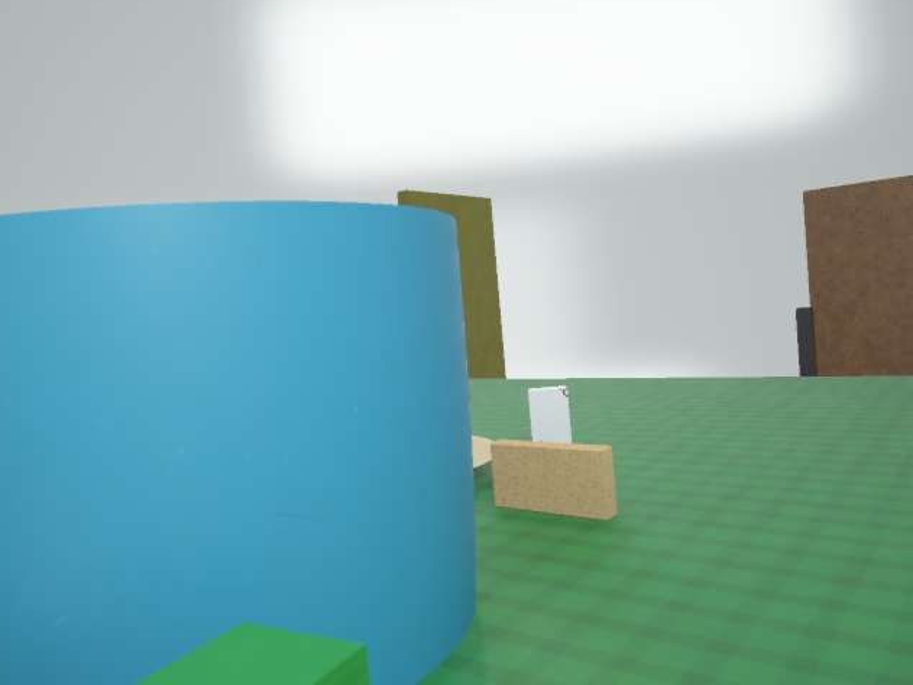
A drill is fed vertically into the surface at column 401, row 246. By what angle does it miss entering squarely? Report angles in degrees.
90
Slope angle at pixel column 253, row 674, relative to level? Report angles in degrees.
0
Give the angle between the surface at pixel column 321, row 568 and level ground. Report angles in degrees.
88
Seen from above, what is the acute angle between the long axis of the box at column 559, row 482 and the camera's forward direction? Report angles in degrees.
51
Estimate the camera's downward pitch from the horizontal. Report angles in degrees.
3
